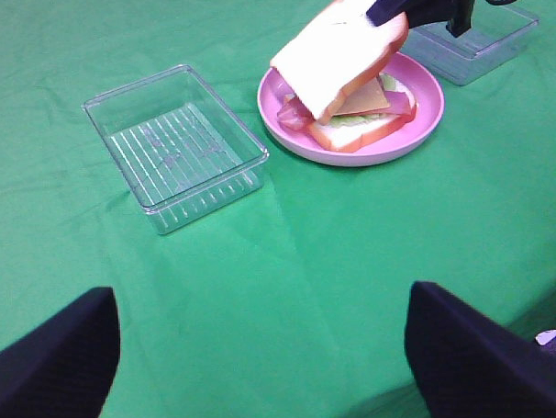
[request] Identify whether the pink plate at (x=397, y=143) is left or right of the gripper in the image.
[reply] Right
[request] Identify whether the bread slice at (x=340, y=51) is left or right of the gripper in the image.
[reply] Right
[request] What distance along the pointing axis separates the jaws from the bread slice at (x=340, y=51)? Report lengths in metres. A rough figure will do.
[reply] Approximately 0.37 m
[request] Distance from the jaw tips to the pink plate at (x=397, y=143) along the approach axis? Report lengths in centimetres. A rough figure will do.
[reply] Approximately 38 cm
